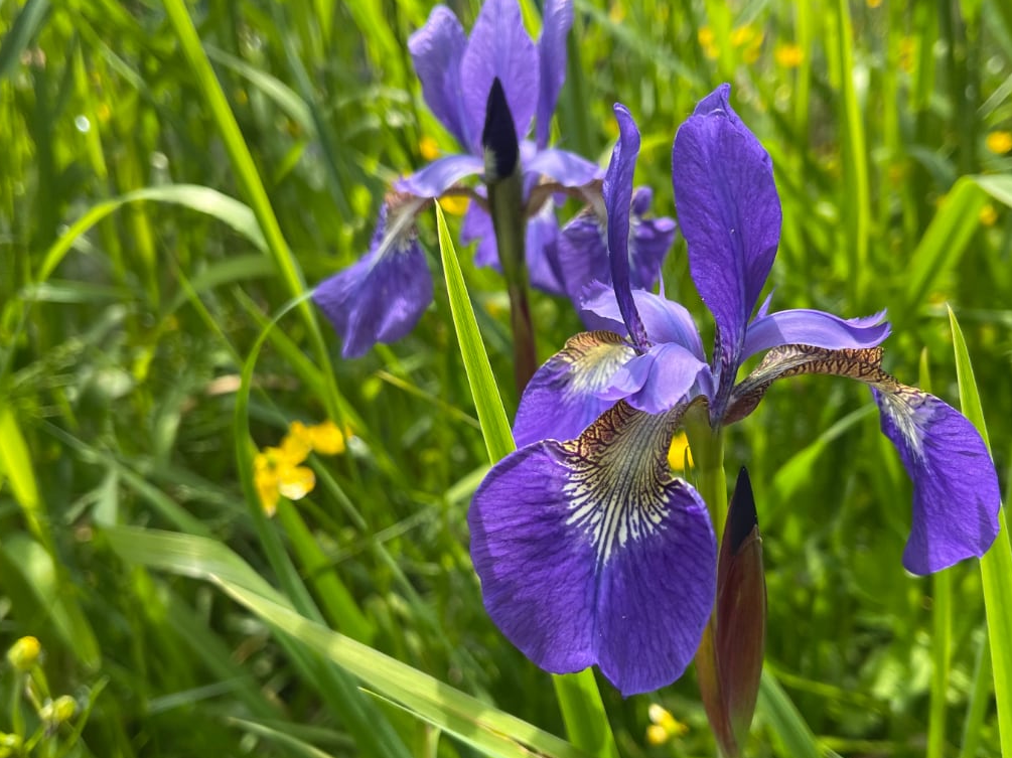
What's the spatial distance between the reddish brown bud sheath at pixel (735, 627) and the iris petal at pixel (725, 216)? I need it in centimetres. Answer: 5.6 cm
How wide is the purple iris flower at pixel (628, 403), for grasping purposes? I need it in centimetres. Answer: 7.0 cm
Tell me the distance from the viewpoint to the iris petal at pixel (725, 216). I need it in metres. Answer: 0.179 m
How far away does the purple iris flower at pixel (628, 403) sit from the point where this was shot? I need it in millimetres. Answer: 173 mm
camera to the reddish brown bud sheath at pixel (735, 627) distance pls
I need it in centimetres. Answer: 17.5 cm
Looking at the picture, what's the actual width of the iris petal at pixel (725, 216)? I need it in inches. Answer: 0.6 in
